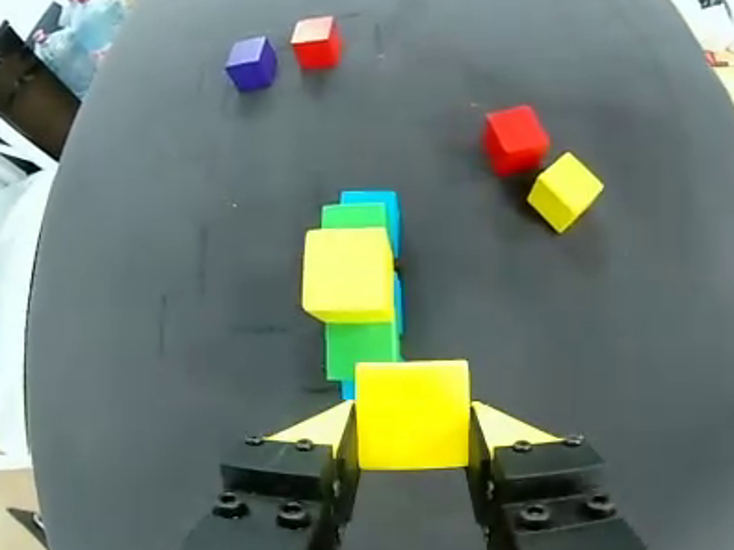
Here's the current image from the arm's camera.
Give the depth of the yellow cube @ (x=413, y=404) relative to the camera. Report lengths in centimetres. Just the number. 10.0
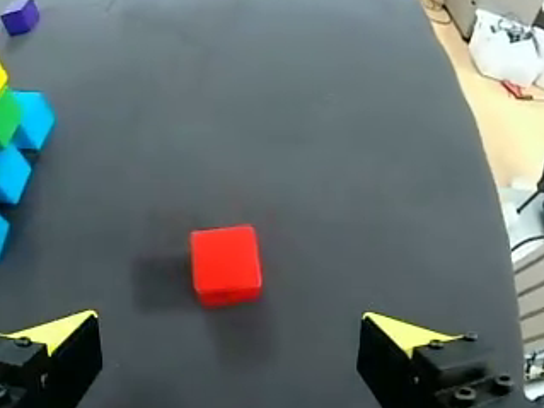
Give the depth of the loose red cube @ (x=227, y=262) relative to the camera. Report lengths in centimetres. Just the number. 16.4
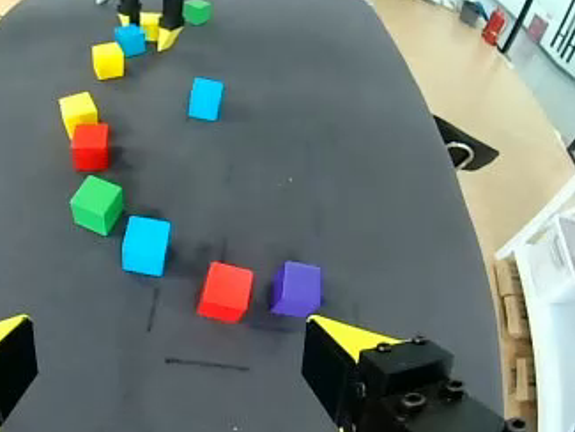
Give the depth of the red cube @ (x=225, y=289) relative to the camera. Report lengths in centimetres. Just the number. 24.1
